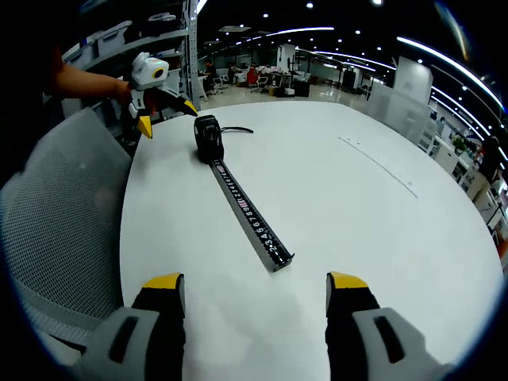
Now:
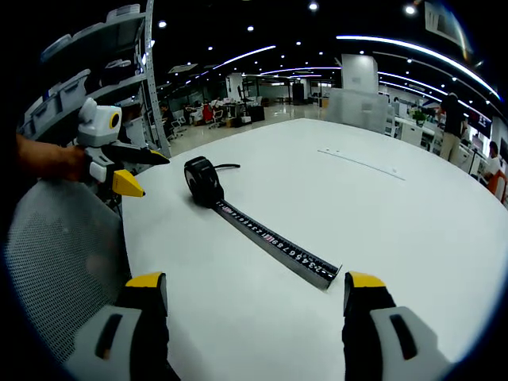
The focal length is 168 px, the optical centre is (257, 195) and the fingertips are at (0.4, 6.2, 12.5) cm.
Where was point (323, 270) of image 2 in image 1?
[276, 252]
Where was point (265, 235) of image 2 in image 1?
[241, 200]
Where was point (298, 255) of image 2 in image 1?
[261, 228]
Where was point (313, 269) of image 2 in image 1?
[267, 247]
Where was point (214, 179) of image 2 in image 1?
[217, 138]
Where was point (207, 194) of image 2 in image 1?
[208, 150]
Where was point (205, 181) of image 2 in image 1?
[207, 138]
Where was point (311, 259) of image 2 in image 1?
[270, 237]
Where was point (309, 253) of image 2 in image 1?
[271, 230]
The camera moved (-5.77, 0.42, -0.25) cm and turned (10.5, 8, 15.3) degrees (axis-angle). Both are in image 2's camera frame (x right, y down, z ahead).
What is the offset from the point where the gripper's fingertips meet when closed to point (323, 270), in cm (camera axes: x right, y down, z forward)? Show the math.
Match in image 1: (276, 252)
Lens distortion: too large to triangulate
Estimated depth ≈ 16.4 cm
Right of the camera ≈ 7.4 cm
Down from the camera ≈ 8.4 cm
From the fingertips = (right, down, depth) − fingertips = (7.4, 8.4, 16.4) − (0.4, 6.2, 12.5) = (7.0, 2.2, 3.9) cm
Between the fingers? no
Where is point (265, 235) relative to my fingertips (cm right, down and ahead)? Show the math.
Match in image 1: (241, 200)
Lens distortion: small
Corrected for the turn = (241, 200) rotated by (-10.5, -8, -15.3) degrees = (223, 239)
Disparity in x = 223 − 265 = -42 px
Pixels from centre = 223 − 257 = -34 px
Depth = (focal length × move right − pixels from centre × move ahead) / disparity = (168 × (-5.77) − (-34) × (-0.25)) / (-42) = (-969.36 − 8.5) / (-42) = -977.86 / (-42) = 23.3 cm
Right of the camera = (x − centre x) × depth / focal length = (265 − 257) × 23.3 / 168 = 1.1 cm
Down from the camera = (y − centre y) × depth / focal length = (235 − 195) × 23.3 / 168 = 5.5 cm
From the fingertips = (right, down, depth) − fingertips = (1.1, 5.5, 23.3) − (0.4, 6.2, 12.5) = (0.7, -0.7, 10.8) cm
Between the fingers? no
